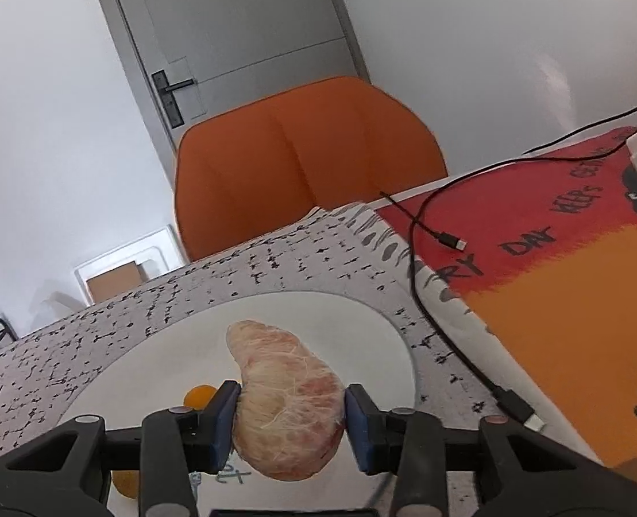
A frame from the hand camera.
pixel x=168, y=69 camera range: 1.467 metres.
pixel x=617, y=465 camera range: 0.135 metres.
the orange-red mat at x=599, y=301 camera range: 0.232 metres.
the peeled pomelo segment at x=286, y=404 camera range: 0.114 metres.
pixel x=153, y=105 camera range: 1.497 metres.
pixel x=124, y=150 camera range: 1.534 metres.
